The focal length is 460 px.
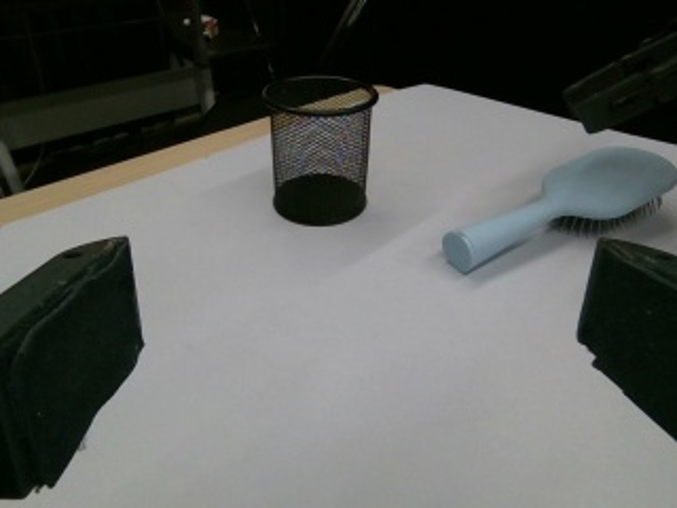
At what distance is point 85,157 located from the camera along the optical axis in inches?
77.56

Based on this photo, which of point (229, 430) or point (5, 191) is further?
point (5, 191)

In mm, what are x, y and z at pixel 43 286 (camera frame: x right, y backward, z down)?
(-45, -68, 5)

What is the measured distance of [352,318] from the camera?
29.8cm

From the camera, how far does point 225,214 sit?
398mm

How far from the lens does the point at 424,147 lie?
0.519 m

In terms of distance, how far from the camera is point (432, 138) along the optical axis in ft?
1.766

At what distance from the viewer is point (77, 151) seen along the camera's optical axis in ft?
6.557

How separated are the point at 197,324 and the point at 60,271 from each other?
226 millimetres

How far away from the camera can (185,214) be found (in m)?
0.397

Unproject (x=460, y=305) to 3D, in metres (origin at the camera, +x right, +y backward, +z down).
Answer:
(0.081, -0.308, 0.035)

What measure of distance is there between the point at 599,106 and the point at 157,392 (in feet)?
1.075

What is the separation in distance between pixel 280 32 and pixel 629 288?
2314 millimetres

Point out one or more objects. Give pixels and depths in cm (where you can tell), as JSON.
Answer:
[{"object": "light blue hairbrush", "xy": [559, 206], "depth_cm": 35.5}, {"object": "black mesh cup", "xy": [320, 149]}]

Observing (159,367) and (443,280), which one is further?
(443,280)

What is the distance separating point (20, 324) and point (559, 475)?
233mm

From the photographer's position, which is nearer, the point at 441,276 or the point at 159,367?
the point at 159,367

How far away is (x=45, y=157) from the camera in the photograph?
74.62 inches
